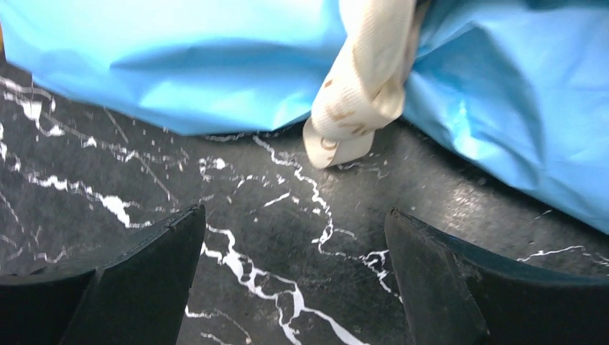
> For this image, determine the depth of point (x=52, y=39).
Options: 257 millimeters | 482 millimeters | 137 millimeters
137 millimeters
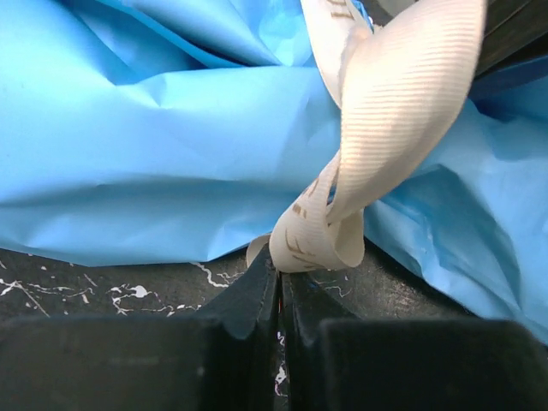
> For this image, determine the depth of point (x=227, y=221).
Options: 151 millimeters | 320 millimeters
151 millimeters
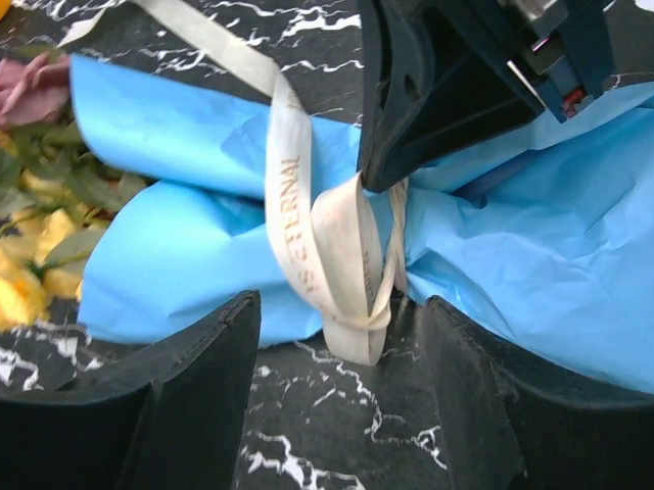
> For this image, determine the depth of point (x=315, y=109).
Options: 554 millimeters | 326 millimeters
326 millimeters
